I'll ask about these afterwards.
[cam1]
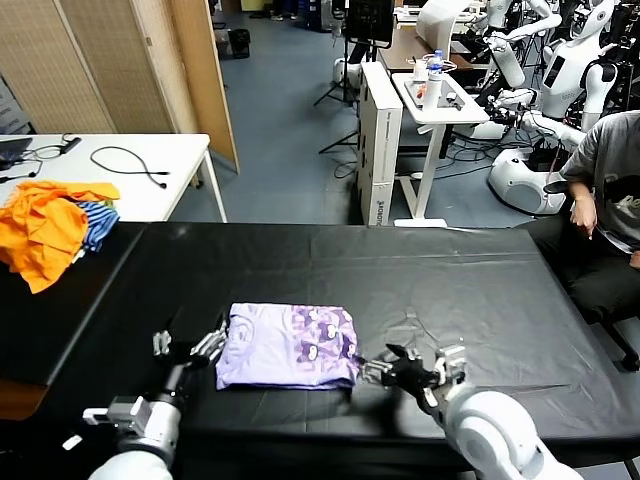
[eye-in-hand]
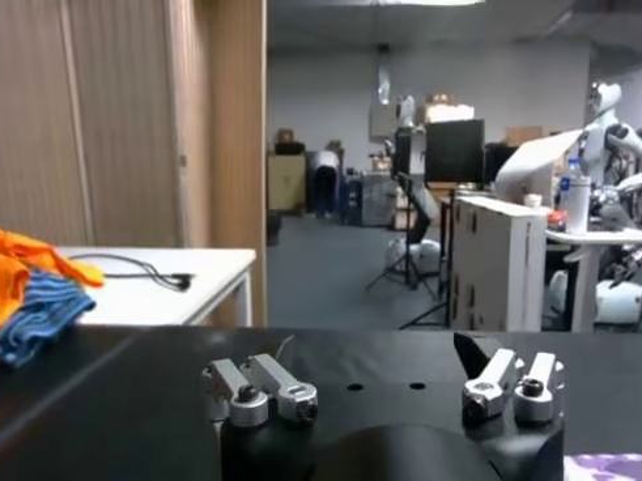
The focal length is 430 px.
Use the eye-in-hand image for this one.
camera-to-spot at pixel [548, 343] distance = 0.57 m
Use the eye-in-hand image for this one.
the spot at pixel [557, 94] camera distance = 6.53 m
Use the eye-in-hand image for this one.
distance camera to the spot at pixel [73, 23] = 1.92 m
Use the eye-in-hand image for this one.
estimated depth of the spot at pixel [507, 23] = 6.60 m
